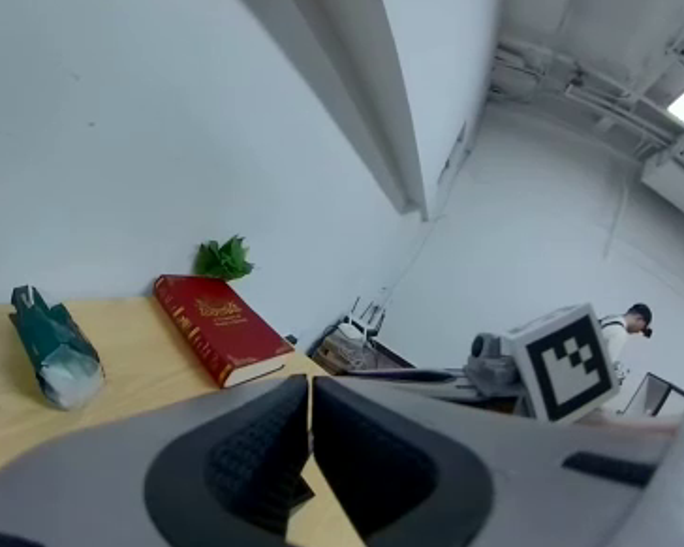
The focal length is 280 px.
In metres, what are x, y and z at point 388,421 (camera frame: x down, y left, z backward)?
(0.043, -0.014, -0.080)

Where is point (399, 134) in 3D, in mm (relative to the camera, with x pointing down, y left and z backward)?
(-562, -244, -1070)

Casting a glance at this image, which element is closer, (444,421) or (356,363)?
(444,421)

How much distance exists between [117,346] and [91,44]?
44.3 cm

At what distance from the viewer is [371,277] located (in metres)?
2.52

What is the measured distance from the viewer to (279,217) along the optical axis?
824mm

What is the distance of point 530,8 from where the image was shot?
1422 millimetres

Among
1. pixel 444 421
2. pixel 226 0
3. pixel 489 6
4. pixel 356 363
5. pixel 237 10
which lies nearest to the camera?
pixel 444 421

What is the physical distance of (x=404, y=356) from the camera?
285.8 cm

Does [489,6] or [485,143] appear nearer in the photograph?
[489,6]

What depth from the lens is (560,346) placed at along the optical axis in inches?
6.21

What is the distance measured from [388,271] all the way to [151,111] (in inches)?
103.06

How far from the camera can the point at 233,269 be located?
67.8 cm

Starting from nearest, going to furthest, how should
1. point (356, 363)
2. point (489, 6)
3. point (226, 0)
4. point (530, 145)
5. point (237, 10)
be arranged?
point (226, 0) < point (237, 10) < point (489, 6) < point (356, 363) < point (530, 145)

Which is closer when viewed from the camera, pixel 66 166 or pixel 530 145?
pixel 66 166

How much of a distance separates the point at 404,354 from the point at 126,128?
114.43 inches

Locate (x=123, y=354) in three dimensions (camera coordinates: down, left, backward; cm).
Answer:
(13.6, 33.3, -36.3)

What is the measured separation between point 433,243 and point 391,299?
72.2 centimetres

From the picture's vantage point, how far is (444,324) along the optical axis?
279.1 centimetres

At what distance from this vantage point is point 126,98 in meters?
0.29

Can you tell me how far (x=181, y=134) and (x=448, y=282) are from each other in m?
2.78

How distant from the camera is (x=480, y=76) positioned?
5.827ft

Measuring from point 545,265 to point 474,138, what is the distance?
154.9 cm
